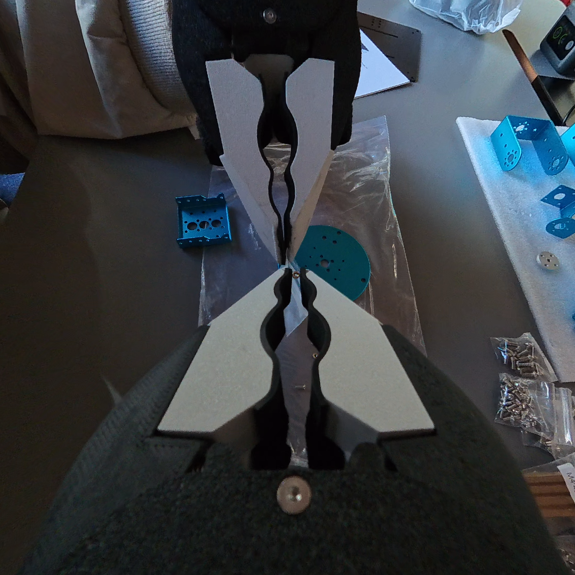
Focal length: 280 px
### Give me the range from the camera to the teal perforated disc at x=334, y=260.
24.4 cm.

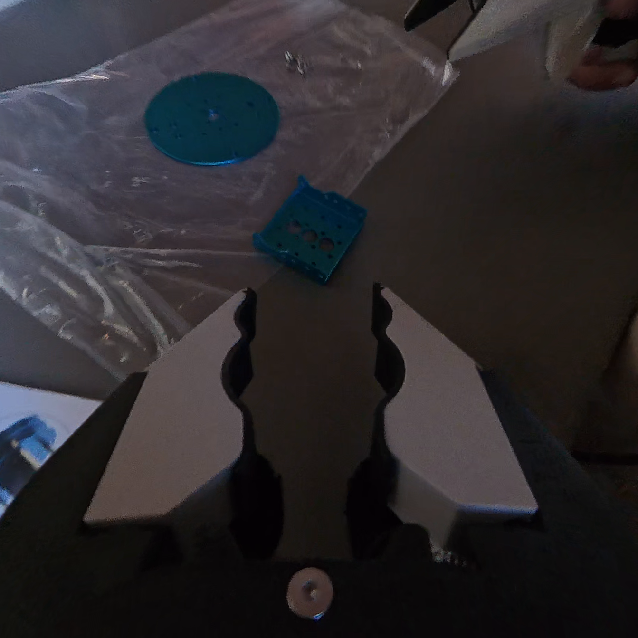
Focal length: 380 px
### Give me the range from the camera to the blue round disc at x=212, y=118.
23.5 cm.

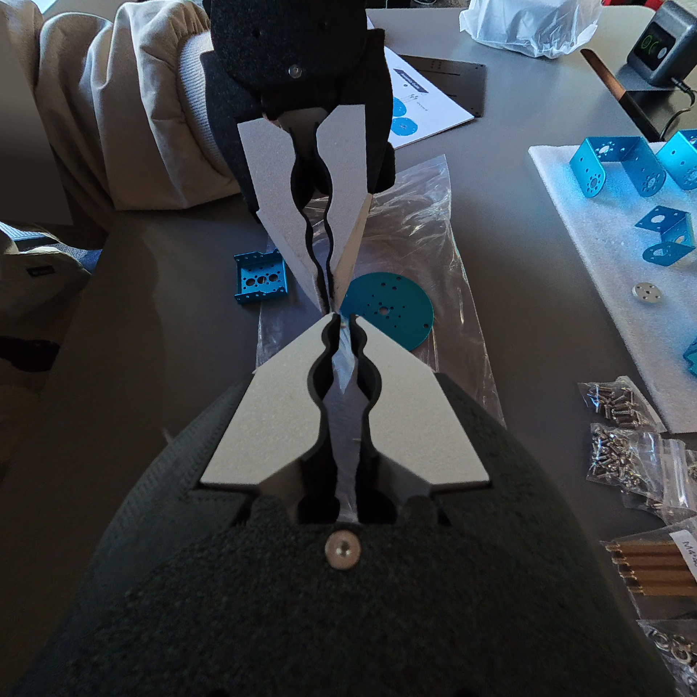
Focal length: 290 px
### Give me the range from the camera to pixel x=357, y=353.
13.0 cm.

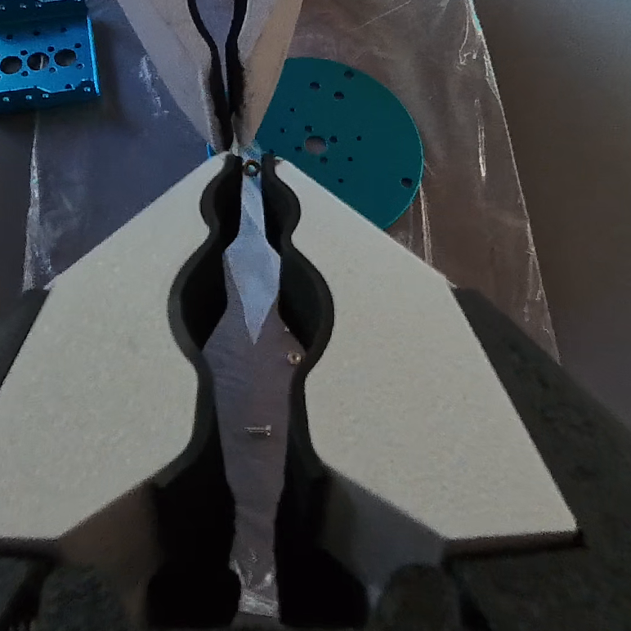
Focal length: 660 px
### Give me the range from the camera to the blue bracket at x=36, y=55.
22.9 cm.

